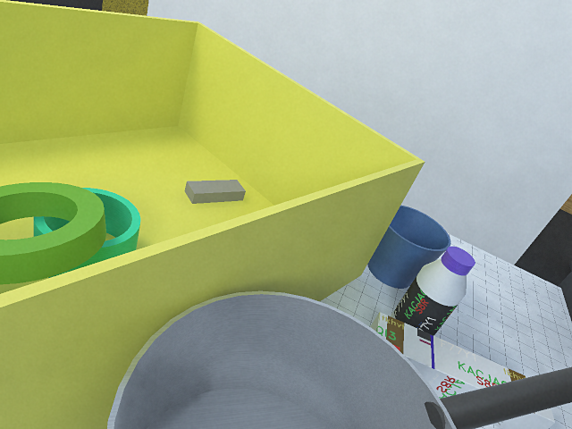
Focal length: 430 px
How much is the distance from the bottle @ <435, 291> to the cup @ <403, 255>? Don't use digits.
Eighty-four millimetres.
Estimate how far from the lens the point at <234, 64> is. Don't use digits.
Six hundred two millimetres.
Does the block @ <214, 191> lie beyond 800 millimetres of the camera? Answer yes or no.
No.
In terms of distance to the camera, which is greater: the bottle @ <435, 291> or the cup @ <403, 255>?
The cup.
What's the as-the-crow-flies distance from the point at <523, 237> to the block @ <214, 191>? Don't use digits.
Seven hundred eighteen millimetres.
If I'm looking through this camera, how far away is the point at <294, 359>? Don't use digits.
Three hundred forty-five millimetres.
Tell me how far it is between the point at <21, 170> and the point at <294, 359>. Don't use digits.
Three hundred ninety millimetres.
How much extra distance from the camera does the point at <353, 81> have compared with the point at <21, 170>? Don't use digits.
Four hundred twenty-four millimetres.
